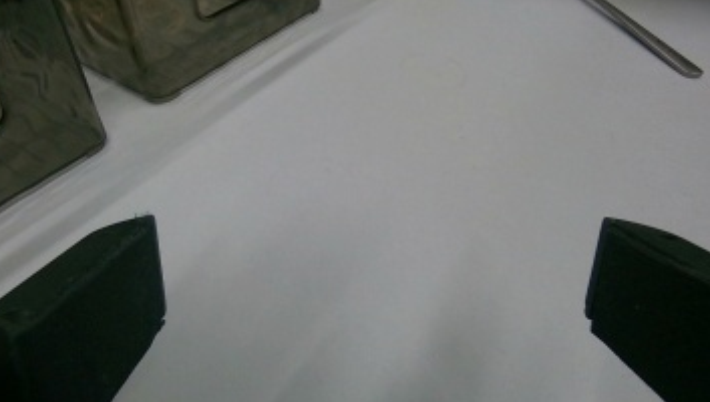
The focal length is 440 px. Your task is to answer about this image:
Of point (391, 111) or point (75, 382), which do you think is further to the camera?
point (391, 111)

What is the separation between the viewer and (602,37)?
312 millimetres

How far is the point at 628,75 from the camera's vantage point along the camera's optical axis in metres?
0.28

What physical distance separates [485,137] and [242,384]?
16.2 centimetres

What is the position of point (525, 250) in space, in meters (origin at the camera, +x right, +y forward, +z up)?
(0.067, 0.175, -0.019)

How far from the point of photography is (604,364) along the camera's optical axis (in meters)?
0.14

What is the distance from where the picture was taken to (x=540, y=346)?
0.15 meters

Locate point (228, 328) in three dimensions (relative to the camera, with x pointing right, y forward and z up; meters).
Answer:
(-0.042, 0.141, -0.042)

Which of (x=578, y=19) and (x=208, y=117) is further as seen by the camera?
(x=578, y=19)

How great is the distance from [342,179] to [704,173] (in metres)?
0.18

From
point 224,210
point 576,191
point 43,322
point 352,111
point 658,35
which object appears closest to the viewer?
point 43,322

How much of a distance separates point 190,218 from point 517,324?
12.9cm

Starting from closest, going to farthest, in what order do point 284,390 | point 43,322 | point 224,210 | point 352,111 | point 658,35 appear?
point 43,322, point 284,390, point 224,210, point 352,111, point 658,35

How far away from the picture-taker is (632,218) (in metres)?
0.19

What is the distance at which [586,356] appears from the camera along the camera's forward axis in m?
0.15

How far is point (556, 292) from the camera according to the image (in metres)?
0.16

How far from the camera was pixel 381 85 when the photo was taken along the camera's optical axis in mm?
247

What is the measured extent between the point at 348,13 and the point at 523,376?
258 mm

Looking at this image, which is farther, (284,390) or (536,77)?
(536,77)

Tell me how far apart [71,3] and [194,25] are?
57mm

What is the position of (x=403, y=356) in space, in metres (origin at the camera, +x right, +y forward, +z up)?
(0.015, 0.140, -0.050)

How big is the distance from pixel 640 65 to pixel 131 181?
1.021ft

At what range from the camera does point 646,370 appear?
73 millimetres
